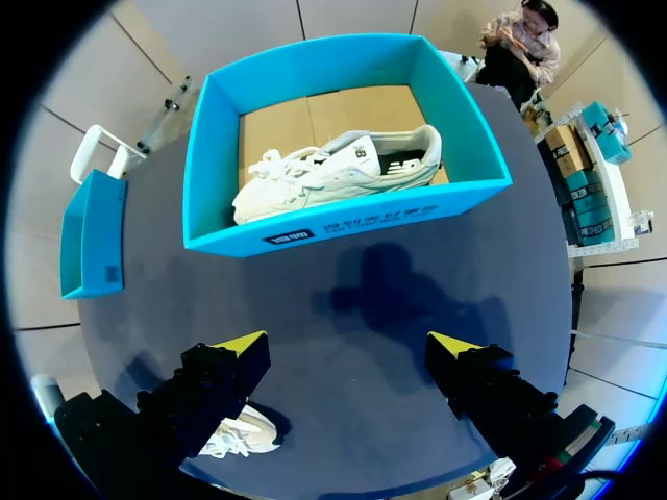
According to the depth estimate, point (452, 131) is 26.8 cm from the camera.
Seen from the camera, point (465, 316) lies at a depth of 31.4 cm.
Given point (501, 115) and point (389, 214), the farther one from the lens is point (501, 115).
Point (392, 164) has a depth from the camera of 28.8 cm.
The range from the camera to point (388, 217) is 25.7 cm.
